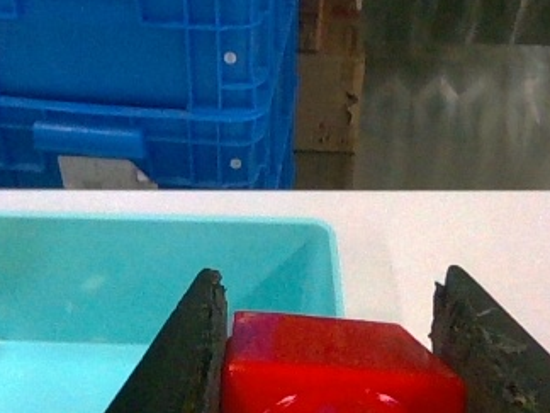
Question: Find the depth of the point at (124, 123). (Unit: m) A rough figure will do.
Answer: 0.61 m

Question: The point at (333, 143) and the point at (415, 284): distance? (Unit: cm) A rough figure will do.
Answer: 62 cm

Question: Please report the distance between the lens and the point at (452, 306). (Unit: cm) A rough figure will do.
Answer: 9 cm

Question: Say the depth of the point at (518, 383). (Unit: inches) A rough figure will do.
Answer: 3 in

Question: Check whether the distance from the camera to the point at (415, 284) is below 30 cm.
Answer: No

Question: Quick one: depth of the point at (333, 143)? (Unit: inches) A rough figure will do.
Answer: 43 in

